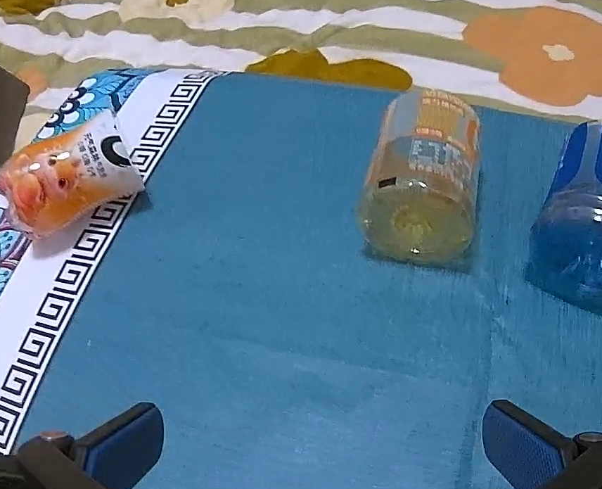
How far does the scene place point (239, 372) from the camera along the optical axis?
0.825ft

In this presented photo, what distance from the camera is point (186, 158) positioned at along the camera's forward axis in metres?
0.349

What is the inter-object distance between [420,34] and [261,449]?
2.253 feet

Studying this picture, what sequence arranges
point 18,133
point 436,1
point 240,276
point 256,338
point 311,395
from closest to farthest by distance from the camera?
point 311,395, point 256,338, point 240,276, point 18,133, point 436,1

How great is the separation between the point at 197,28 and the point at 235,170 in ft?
2.022

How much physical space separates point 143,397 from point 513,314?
0.636ft

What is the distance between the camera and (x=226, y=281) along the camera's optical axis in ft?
0.936

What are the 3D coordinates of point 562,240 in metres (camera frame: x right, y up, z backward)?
(0.124, 0.004, -0.228)

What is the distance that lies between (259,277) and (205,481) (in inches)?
4.42

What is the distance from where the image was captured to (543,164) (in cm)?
31.4

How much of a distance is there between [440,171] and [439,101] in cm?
5.2

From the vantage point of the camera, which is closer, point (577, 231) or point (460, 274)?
point (577, 231)

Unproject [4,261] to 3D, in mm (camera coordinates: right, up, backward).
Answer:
(-200, -8, -314)

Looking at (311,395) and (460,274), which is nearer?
(311,395)

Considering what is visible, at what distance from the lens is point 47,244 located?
1.041ft

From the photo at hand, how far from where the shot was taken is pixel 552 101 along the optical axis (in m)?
0.631

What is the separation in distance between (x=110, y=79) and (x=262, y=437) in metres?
0.341

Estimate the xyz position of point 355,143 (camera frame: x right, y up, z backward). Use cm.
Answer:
(3.5, 6.7, -33.9)

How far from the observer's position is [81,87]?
42.3cm

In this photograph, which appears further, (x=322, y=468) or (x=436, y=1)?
(x=436, y=1)

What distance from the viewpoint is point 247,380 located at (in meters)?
0.248

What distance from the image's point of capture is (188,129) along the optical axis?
1.204ft

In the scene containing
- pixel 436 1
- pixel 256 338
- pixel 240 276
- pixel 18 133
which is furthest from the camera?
pixel 436 1
